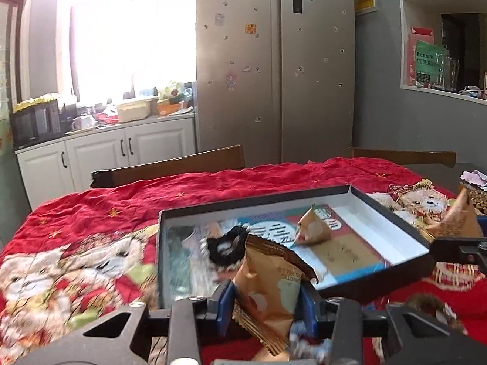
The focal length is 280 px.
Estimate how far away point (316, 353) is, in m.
0.196
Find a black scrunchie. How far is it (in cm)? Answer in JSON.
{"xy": [235, 237], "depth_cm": 34.4}
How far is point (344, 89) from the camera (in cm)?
143.2
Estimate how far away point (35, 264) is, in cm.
30.8
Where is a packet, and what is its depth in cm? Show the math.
Location: (268, 279)
Endpoints: (249, 332), (285, 247)
Size in the image = √((285 − 249)² + (332 − 247)²) = 92 px
True size ≈ 4.9 cm
Depth = focal length × true size / size in the image = 280 × 4.9 / 92 = 14.9 cm
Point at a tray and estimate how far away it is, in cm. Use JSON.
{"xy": [375, 254], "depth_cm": 34.1}
